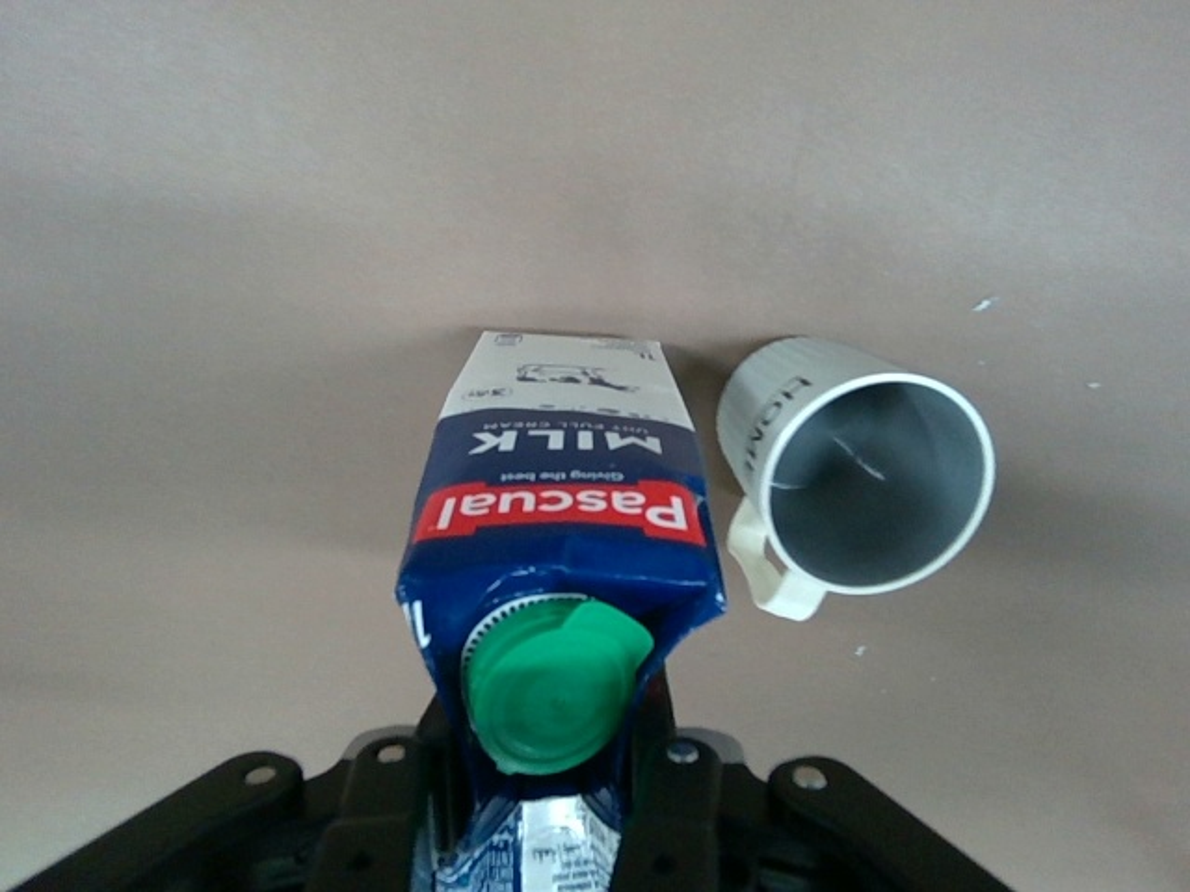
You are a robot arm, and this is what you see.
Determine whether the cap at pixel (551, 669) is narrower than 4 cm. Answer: Yes
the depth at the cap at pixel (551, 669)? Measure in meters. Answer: About 0.113 m.
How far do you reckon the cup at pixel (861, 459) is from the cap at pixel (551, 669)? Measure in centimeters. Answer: Looks like 25.2 cm.
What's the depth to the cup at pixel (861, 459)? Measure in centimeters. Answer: Its depth is about 32.8 cm.
